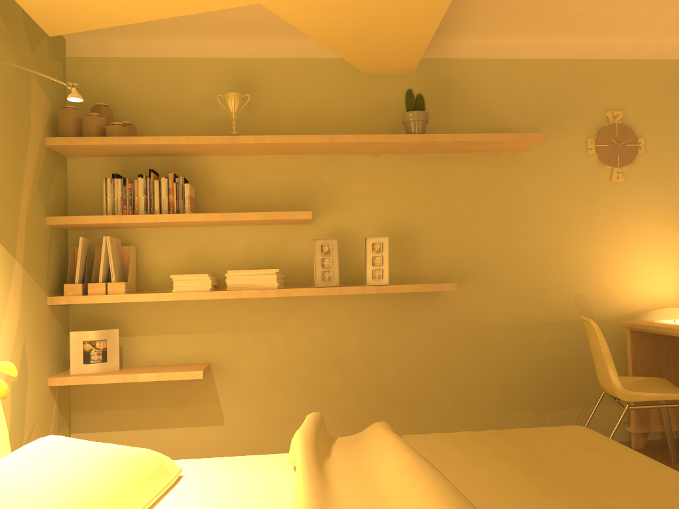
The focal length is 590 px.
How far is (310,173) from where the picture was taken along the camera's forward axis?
133 inches

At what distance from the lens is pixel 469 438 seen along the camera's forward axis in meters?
2.13

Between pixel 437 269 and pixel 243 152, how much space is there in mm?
1292

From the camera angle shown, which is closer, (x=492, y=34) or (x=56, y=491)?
(x=56, y=491)

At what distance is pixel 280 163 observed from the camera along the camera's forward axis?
3359mm

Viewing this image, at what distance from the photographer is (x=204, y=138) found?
3026mm

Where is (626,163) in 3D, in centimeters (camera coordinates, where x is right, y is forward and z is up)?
(173, 354, 55)

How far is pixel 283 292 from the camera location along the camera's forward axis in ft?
9.94

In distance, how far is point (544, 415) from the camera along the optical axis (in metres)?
3.44

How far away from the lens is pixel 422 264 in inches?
134

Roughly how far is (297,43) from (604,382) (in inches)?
96.7

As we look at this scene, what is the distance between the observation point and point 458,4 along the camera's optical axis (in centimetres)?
301

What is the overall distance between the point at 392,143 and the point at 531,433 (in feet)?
5.42

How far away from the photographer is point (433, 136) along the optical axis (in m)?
3.14

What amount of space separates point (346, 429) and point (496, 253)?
134 cm

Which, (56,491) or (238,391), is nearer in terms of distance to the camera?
(56,491)

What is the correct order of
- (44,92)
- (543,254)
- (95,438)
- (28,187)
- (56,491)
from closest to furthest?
(56,491)
(28,187)
(44,92)
(95,438)
(543,254)

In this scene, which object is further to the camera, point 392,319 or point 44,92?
point 392,319

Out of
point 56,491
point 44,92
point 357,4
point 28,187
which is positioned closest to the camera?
point 56,491

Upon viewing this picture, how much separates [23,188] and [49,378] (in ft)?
3.07

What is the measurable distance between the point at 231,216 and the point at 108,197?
2.11 feet

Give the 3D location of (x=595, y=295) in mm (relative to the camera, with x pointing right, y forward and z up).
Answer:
(1522, 3502, -243)

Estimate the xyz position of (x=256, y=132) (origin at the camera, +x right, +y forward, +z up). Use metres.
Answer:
(-0.47, 3.35, 0.69)
